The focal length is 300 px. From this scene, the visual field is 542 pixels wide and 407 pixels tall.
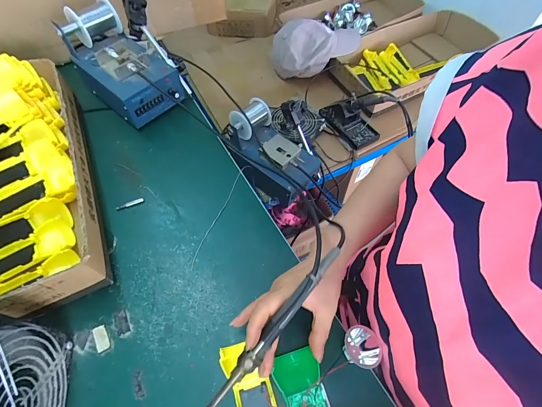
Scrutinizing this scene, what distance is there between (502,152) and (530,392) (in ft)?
0.537

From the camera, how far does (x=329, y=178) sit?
0.752m

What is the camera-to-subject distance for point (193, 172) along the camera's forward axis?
0.511m

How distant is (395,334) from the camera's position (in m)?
0.289

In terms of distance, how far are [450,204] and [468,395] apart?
0.143m

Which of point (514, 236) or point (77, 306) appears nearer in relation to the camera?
point (514, 236)

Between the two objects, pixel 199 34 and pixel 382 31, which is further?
pixel 199 34

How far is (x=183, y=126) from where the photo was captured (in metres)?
0.561

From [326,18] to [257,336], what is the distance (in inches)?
43.30

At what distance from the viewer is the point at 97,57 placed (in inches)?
21.50

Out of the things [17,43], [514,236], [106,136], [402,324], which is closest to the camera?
[514,236]

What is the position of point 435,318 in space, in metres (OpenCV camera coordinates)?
(0.133, 0.093, 0.245)

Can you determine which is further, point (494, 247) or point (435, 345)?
point (435, 345)

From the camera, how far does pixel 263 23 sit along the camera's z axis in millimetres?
1050

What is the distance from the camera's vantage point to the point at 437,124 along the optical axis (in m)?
0.342

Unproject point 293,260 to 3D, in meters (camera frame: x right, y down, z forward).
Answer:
(0.032, 0.080, 0.423)

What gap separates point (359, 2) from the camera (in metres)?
1.107

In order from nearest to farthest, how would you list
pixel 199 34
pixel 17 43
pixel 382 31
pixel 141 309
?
pixel 141 309
pixel 17 43
pixel 382 31
pixel 199 34

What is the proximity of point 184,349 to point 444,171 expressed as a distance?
34.5 cm

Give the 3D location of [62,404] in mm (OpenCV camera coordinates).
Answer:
(-224, 216, 325)

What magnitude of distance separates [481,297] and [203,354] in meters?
0.294

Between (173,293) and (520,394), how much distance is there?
0.354m

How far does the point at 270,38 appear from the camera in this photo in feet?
3.297
